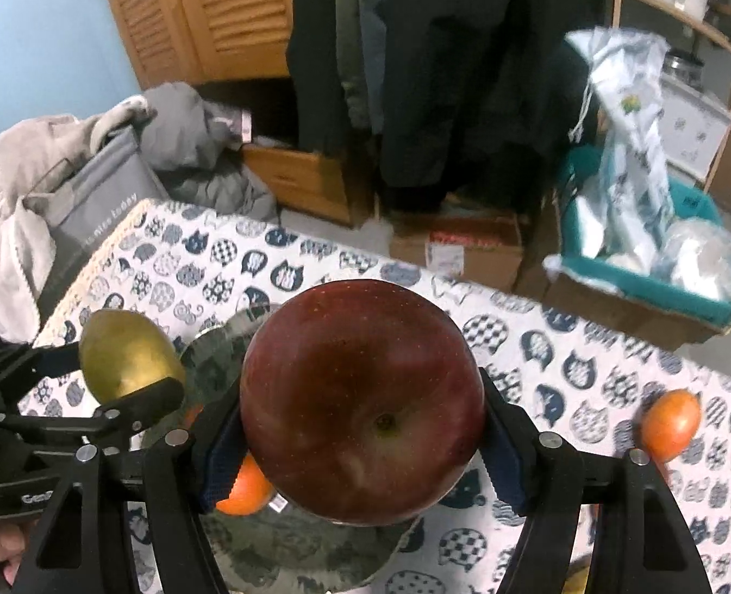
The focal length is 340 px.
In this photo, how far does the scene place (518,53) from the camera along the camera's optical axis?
1.129 ft

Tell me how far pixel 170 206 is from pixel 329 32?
358mm

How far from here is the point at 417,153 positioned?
1.487 ft

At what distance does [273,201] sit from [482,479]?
873mm

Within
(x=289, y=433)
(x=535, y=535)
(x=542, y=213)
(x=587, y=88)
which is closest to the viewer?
(x=535, y=535)

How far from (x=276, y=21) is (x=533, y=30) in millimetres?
462

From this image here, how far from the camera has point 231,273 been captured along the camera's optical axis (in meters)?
0.368

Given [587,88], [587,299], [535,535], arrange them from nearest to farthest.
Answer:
[535,535]
[587,88]
[587,299]

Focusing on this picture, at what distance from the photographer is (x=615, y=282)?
13.70 inches

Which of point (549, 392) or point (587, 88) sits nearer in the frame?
point (549, 392)

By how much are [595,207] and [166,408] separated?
1.829ft

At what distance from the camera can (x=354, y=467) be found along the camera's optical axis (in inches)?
3.05

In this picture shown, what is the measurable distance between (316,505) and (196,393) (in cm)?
26.1

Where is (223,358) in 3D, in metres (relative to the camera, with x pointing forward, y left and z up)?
(0.310, 0.141, -0.062)

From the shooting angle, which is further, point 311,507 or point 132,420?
point 132,420

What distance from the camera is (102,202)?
407 millimetres

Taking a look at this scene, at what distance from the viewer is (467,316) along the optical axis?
29.4 centimetres

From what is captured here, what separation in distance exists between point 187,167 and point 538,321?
0.759m

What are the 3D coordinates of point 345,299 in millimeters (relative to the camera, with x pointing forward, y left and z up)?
(89, 5, -1)

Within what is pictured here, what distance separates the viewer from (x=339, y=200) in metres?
0.805

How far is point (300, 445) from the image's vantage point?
7.8 centimetres

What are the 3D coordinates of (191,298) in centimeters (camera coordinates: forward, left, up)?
(36.1, 20.6, -0.3)
